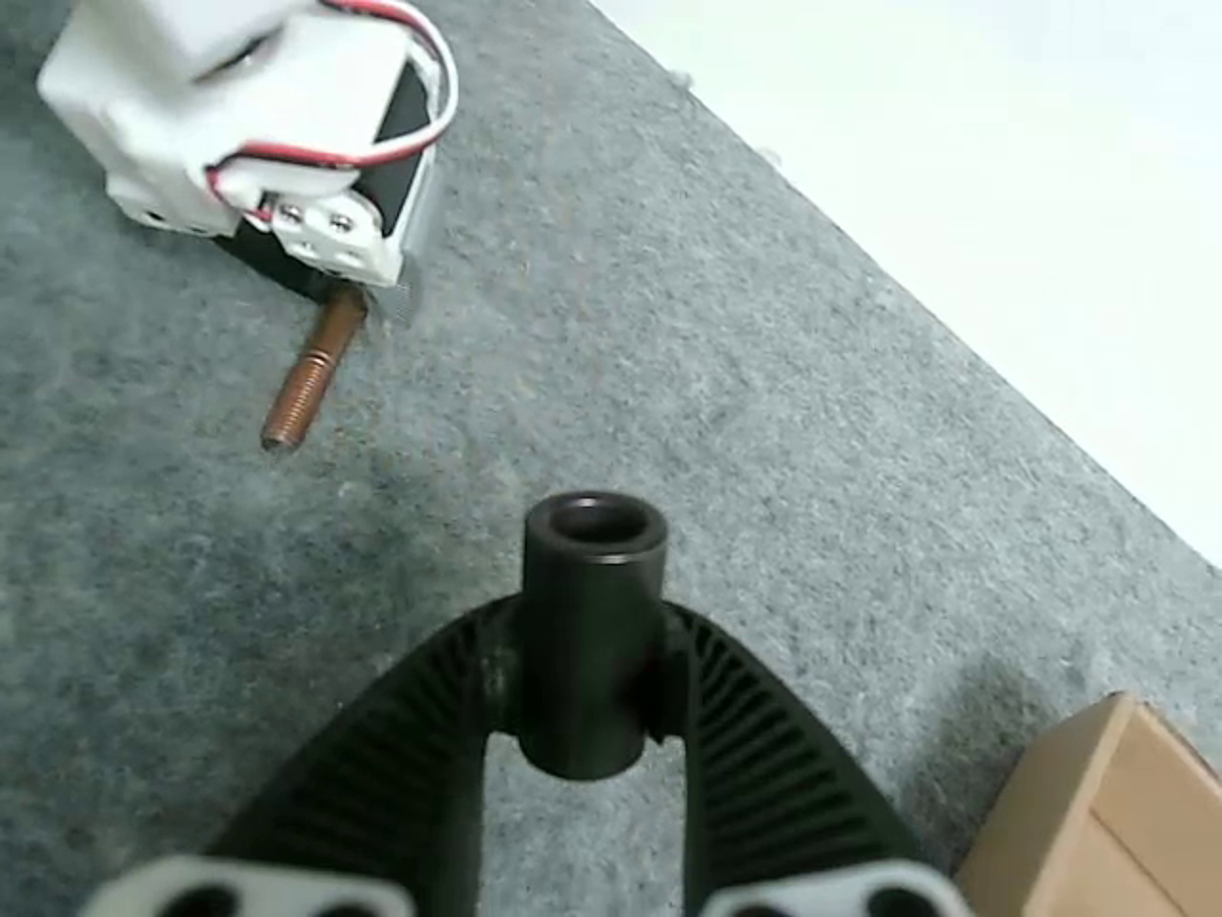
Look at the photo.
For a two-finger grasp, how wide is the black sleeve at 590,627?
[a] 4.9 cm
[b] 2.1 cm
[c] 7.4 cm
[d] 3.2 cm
b
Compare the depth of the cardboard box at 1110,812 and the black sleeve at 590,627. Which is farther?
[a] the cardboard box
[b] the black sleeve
a
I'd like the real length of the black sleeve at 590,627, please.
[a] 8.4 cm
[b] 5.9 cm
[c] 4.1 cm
c
